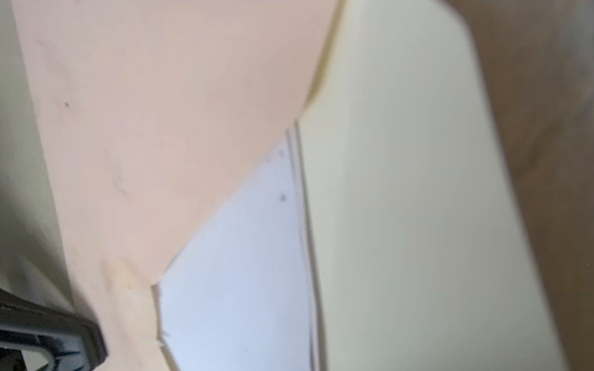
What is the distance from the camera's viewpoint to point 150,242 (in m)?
0.105

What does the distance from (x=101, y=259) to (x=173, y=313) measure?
3.7 centimetres

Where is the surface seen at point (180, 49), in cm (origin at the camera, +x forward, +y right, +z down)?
(7.7, -2.0, -2.1)

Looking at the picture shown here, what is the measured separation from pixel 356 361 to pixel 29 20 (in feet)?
0.370

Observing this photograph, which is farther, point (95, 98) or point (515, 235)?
point (95, 98)

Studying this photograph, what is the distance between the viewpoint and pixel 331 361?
7.4cm

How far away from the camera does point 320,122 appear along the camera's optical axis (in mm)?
62

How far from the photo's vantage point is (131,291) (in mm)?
122

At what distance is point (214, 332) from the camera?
0.097 meters

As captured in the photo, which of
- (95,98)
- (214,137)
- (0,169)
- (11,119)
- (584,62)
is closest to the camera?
(584,62)

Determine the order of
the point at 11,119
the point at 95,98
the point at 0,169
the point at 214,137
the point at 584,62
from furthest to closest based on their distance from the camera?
1. the point at 0,169
2. the point at 11,119
3. the point at 95,98
4. the point at 214,137
5. the point at 584,62

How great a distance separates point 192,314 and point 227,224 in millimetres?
31

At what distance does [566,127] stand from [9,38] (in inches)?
5.66

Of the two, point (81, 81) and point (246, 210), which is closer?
point (246, 210)

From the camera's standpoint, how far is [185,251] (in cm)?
9.5

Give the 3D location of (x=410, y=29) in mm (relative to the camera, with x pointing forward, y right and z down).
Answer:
(51, 13, -16)

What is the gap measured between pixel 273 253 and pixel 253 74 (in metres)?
0.028

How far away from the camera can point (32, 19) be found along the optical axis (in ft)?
0.377

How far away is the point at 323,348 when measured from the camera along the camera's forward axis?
7.5cm

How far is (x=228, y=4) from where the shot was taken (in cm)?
6.7

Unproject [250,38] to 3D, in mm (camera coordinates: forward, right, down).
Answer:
(66, -7, -19)

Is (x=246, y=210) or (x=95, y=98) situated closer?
(x=246, y=210)

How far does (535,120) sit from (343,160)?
2.4 cm
